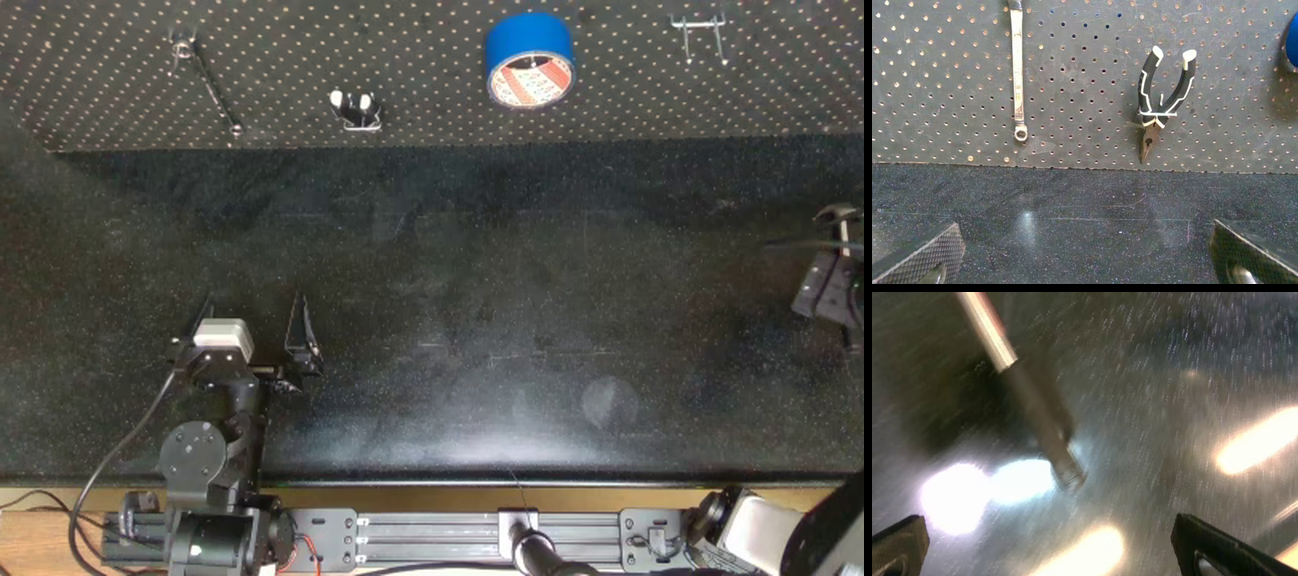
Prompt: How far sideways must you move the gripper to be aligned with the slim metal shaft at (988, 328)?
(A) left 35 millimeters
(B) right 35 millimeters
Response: A

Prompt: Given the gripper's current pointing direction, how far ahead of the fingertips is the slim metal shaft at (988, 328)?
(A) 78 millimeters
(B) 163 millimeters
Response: A

